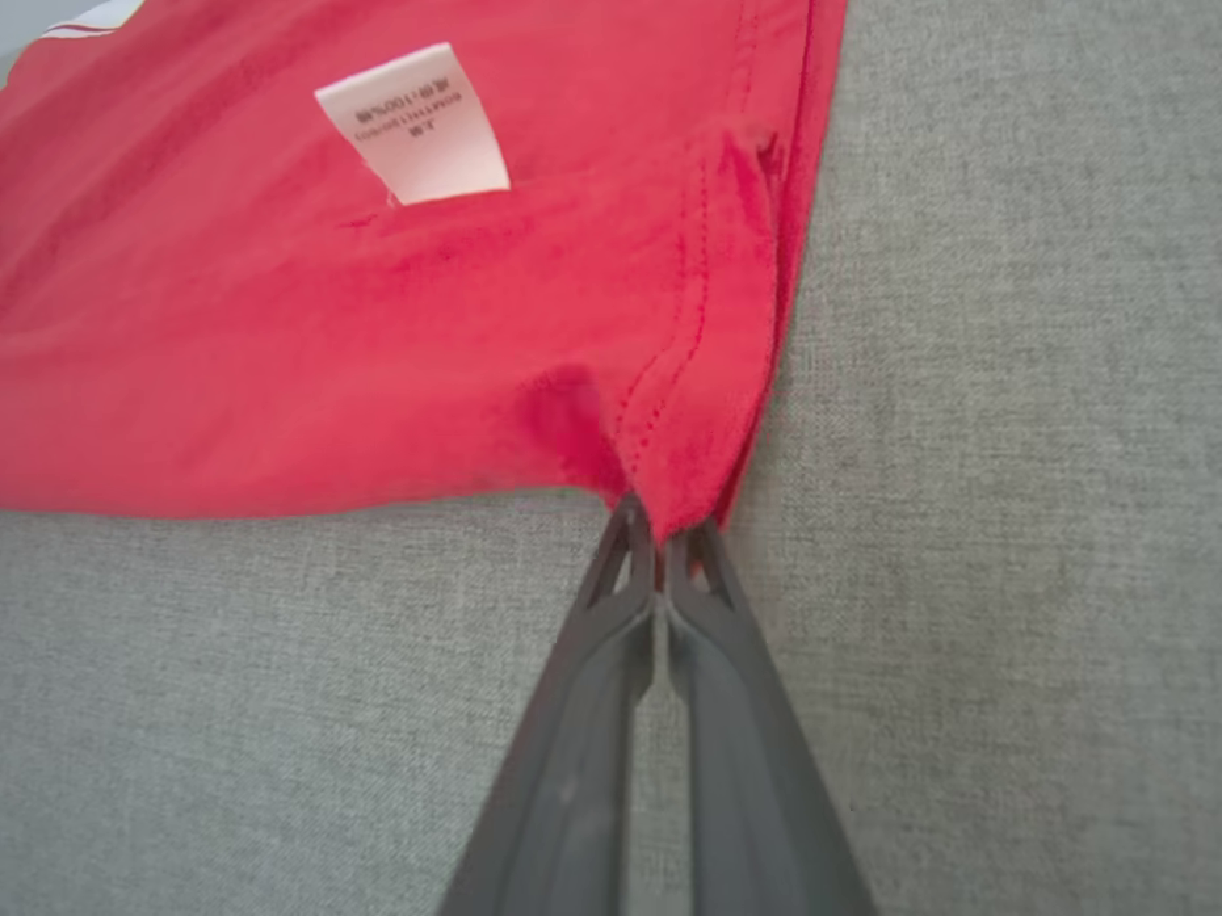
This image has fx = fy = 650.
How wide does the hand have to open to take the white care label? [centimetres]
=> 2.8 centimeters.
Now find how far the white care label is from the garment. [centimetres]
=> 5.5 centimeters.
